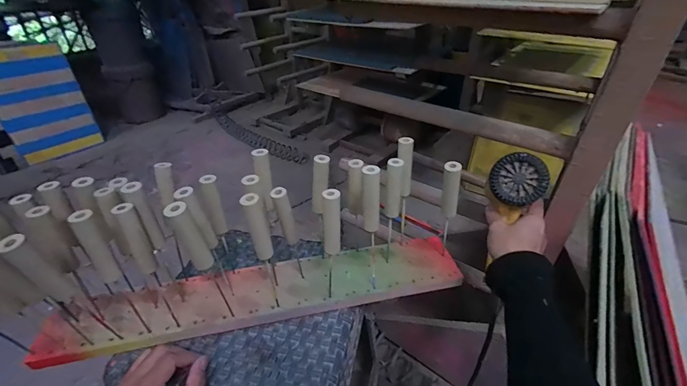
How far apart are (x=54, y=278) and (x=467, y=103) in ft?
4.717

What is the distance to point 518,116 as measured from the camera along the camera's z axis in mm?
1291

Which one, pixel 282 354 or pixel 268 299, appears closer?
pixel 282 354

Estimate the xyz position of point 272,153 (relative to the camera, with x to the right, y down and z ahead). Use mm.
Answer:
(-394, -219, 1831)

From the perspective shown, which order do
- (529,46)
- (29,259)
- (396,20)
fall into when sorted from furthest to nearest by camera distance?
1. (529,46)
2. (396,20)
3. (29,259)

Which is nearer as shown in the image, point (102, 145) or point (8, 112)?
point (8, 112)

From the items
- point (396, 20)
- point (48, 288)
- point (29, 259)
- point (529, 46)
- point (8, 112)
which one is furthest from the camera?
point (8, 112)

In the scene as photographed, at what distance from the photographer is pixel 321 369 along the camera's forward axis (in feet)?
1.255

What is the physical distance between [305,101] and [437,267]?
2528mm

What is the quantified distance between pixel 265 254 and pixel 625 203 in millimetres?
513

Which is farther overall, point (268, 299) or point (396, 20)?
point (396, 20)

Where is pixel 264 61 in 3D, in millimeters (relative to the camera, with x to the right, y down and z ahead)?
(-634, -1057, 2660)

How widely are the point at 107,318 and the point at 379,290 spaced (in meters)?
0.359

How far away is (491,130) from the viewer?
490 mm

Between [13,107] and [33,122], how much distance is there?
12.6cm

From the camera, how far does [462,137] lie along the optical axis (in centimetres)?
140.7

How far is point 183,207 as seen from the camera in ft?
0.996

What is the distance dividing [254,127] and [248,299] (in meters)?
1.932

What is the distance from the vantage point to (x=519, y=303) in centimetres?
34.3

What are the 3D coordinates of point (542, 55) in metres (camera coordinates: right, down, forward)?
(0.852, -0.592, 1.417)

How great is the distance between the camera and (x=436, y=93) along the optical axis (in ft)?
5.118

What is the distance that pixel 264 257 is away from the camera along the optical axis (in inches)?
14.46

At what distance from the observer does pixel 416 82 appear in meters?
1.643
